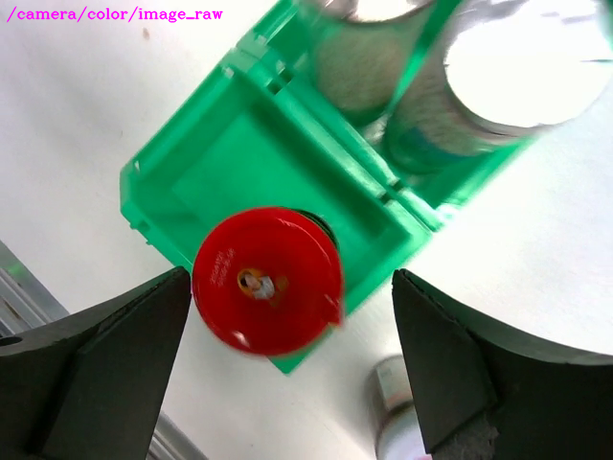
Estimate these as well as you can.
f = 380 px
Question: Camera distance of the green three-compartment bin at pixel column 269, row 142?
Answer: The estimated depth of the green three-compartment bin at pixel column 269, row 142 from the camera is 28.6 centimetres.

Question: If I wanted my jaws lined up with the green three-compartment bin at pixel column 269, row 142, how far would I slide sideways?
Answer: Seen from the wrist camera, the green three-compartment bin at pixel column 269, row 142 is offset from the fingertips by 2.3 centimetres left.

